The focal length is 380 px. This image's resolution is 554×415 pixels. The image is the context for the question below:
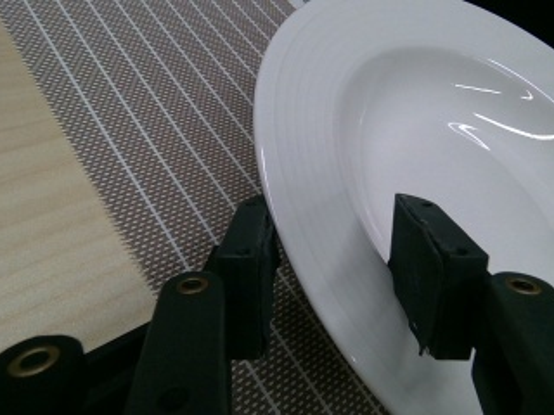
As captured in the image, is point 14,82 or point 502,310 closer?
point 502,310

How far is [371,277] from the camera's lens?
90 mm

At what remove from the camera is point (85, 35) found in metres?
0.18

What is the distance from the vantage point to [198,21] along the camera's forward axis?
20.6 centimetres

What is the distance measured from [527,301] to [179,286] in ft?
0.20

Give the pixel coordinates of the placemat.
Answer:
[154,111]

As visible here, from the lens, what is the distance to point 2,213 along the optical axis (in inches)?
4.95

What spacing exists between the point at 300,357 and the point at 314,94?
0.08 meters

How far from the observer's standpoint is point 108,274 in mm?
123

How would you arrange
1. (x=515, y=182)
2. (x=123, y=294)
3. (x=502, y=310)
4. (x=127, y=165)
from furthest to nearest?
(x=515, y=182)
(x=127, y=165)
(x=123, y=294)
(x=502, y=310)

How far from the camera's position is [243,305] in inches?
3.03

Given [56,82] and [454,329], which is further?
[56,82]

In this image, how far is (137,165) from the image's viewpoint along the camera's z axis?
0.481 ft

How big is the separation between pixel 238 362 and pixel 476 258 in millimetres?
78

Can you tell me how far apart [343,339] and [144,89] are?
0.464ft

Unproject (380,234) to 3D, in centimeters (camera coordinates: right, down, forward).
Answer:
(3.8, 1.0, 13.5)

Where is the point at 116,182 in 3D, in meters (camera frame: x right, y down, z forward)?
(-0.058, -0.009, 0.141)

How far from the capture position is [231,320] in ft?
0.26
